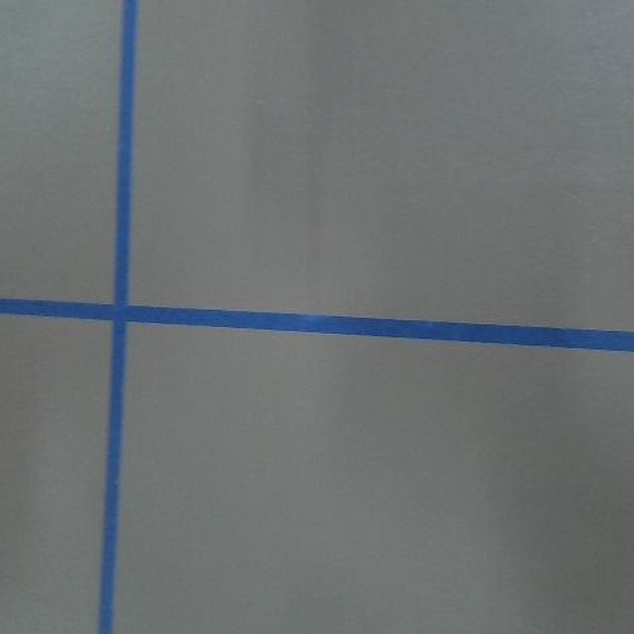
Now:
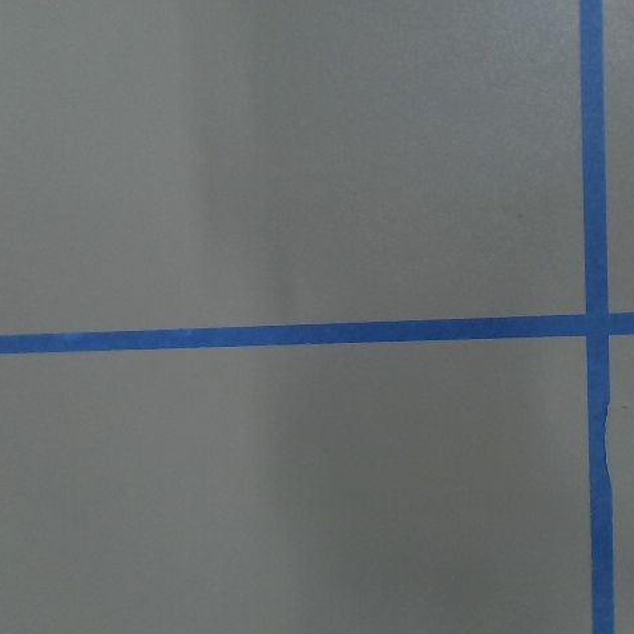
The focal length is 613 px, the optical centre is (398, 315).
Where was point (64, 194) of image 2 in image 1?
[320, 186]
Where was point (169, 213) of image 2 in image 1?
[421, 212]
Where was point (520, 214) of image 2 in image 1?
out of view
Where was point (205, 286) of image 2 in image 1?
[448, 283]
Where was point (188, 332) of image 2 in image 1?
[426, 325]
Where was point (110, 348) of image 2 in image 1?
[349, 333]
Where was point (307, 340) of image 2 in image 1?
[545, 343]
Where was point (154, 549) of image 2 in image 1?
[370, 525]
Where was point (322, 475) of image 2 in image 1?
[546, 472]
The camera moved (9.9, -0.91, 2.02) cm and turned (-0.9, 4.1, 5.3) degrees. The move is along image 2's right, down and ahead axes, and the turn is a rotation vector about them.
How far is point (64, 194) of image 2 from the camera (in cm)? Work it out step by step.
Same point in image 1: (320, 186)
Lens distortion: small
With the camera's turn undone = (320, 186) rotated by (0.9, -4.1, -5.3) degrees = (262, 184)
Shift in x = 262 - 64 = 198 px
Pixels from centre = 262 - 398 = -136 px
Depth = (focal length * move right - pixels from centre * move ahead) / shift = (613 * 9.9 - (-136) * 2.02) / 198 = (6068.7 - (-274.72)) / 198 = 6343.42 / 198 = 32.0 cm
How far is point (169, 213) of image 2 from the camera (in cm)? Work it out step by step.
Same point in image 1: (421, 212)
Lens distortion: small
With the camera's turn undone = (421, 212) rotated by (0.9, -4.1, -5.3) degrees = (367, 202)
Shift in x = 367 - 169 = 198 px
Pixels from centre = 367 - 398 = -31 px
Depth = (focal length * move right - pixels from centre * move ahead) / shift = (613 * 9.9 - (-31) * 2.02) / 198 = (6068.7 - (-62.62)) / 198 = 6131.32 / 198 = 31.0 cm
